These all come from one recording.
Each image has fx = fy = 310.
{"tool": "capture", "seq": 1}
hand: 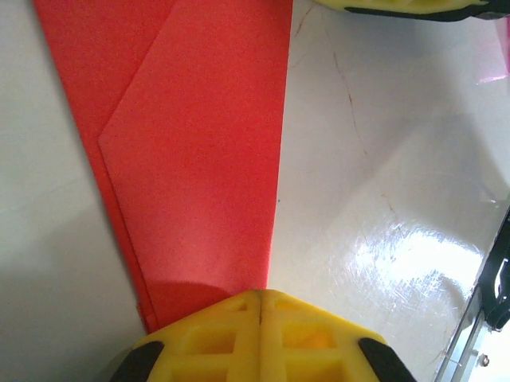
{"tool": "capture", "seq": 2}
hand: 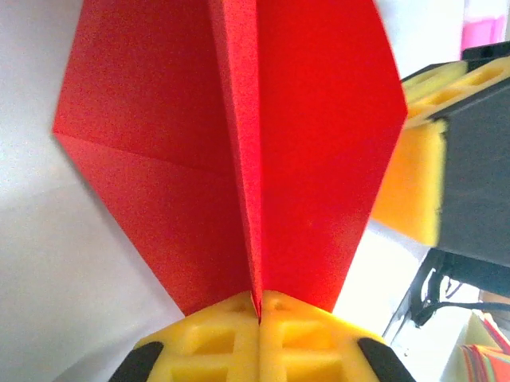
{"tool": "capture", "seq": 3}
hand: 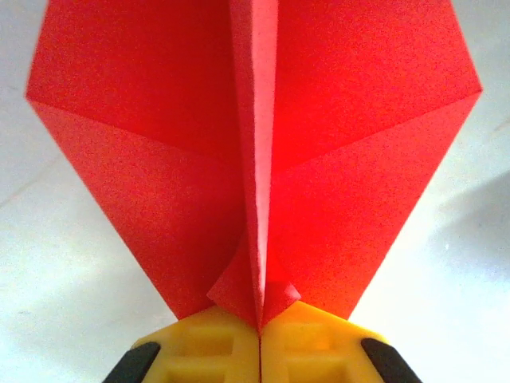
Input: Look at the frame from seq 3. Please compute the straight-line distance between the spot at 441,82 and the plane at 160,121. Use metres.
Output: 0.051 meters.
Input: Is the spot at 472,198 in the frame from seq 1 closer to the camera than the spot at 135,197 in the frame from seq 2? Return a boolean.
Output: False
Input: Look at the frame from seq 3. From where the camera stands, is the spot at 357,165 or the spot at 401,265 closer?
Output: The spot at 357,165.
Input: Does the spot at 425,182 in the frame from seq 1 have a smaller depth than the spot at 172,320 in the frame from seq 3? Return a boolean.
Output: False
